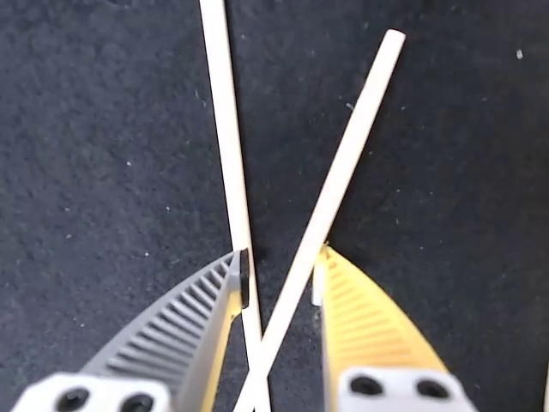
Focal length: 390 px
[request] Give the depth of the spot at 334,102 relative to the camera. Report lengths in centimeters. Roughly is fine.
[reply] 10 cm.
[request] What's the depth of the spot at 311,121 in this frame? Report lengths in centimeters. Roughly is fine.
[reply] 10 cm.
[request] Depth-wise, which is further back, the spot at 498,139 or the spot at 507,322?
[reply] The spot at 507,322.
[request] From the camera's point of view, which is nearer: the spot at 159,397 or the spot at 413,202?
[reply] The spot at 159,397.
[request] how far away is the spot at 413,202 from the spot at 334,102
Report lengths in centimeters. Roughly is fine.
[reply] 4 cm.
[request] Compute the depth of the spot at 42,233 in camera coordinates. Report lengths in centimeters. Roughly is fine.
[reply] 12 cm.
